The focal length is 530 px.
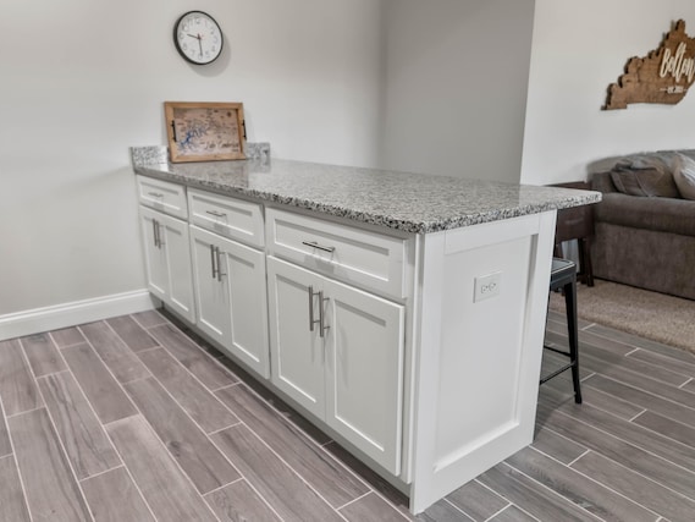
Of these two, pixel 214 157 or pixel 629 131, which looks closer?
pixel 214 157

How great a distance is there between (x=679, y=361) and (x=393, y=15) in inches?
111

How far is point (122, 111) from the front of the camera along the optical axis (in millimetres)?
2916

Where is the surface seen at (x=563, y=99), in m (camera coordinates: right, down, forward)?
(1.37, -1.02, 3.39)

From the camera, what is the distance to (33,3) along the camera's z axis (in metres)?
2.58

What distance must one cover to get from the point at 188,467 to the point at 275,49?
255cm

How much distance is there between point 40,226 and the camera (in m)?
2.82

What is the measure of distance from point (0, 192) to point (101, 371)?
1064 mm

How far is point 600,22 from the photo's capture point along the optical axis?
137 inches

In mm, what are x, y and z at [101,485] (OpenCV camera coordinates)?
(-787, 720, 1704)

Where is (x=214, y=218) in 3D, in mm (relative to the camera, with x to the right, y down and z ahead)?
(-583, -187, 2333)

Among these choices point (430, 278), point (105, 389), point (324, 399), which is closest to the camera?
point (430, 278)

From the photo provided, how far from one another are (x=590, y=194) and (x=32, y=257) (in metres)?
2.70

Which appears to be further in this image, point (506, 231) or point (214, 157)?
point (214, 157)

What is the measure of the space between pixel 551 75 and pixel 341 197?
85.4 inches

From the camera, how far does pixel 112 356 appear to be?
8.63 feet

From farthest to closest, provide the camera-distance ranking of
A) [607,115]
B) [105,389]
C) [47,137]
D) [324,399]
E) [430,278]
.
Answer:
[607,115] → [47,137] → [105,389] → [324,399] → [430,278]

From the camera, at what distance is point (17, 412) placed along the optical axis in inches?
83.8

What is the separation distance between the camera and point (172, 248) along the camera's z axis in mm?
2788

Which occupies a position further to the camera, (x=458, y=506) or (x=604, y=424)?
(x=604, y=424)

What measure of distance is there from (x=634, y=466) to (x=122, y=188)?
2785 millimetres

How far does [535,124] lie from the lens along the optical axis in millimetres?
3269

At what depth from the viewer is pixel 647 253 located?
3.58 metres
